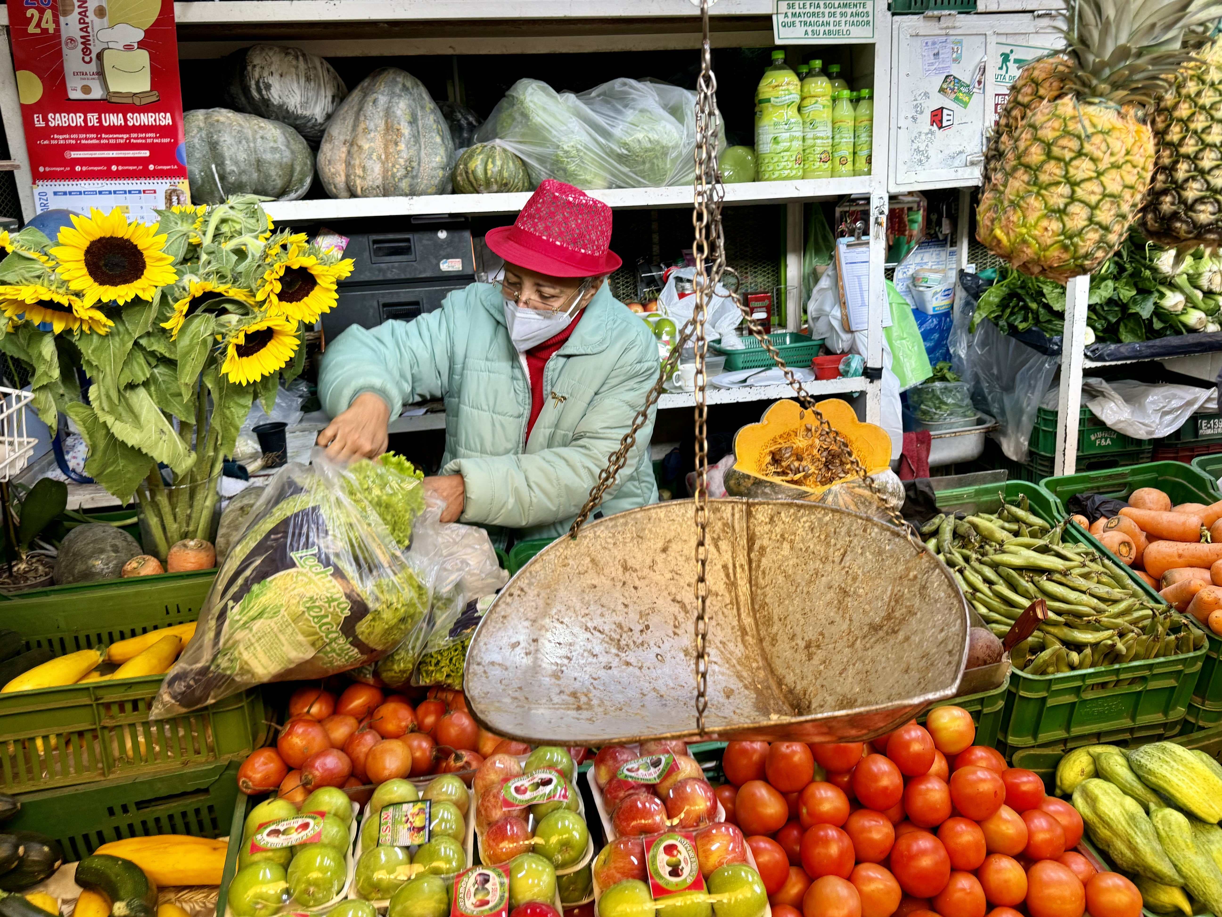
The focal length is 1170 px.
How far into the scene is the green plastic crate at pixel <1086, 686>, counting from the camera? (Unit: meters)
1.951
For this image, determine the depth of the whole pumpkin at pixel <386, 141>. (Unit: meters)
2.559
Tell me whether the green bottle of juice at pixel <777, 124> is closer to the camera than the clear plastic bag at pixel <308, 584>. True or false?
False
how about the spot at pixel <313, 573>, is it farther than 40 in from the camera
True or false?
True
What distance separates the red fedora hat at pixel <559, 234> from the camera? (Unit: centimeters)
219.0
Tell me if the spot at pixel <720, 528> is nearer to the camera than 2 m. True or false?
True
